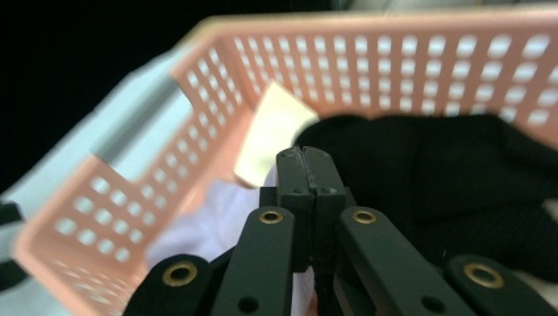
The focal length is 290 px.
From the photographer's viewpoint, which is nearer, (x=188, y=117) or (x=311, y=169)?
(x=311, y=169)

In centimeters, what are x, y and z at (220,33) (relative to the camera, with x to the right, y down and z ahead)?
(-4.8, -10.4, 23.7)

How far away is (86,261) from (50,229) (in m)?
0.031

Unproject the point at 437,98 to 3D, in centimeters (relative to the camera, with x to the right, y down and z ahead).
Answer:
(10.6, -4.0, 18.9)

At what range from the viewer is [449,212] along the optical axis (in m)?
0.135

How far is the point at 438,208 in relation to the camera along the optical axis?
0.453 ft

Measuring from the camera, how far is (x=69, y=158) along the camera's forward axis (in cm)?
34.1

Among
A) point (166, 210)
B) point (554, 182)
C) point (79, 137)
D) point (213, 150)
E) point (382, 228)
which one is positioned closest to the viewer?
point (382, 228)

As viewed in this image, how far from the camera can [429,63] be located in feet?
0.571

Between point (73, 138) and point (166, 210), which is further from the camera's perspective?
point (73, 138)

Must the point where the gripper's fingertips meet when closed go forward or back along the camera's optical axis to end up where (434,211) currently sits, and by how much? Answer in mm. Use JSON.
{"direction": "forward", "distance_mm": 26}

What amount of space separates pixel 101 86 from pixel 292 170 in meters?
1.000

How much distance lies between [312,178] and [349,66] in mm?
141

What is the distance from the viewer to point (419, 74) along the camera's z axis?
0.599 ft

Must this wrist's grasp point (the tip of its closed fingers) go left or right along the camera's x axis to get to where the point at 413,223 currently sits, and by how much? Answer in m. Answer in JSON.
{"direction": "right", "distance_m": 0.059}

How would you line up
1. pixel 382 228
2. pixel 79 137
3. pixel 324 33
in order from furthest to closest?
1. pixel 79 137
2. pixel 324 33
3. pixel 382 228

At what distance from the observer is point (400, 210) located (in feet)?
0.470

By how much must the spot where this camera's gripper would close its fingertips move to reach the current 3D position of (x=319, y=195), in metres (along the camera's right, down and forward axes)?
(0.002, 0.002, -0.033)

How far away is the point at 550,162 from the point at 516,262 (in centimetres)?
5.6

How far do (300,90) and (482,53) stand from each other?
12.8cm

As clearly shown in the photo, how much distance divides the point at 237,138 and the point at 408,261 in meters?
0.222

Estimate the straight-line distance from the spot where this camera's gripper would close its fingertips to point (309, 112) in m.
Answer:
0.127

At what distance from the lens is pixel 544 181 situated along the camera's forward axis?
134 millimetres

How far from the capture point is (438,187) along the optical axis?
0.473 feet

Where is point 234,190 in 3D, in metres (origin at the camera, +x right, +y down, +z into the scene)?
(-0.033, 0.024, 0.222)

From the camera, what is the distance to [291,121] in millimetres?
227

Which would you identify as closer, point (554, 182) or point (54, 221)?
point (554, 182)
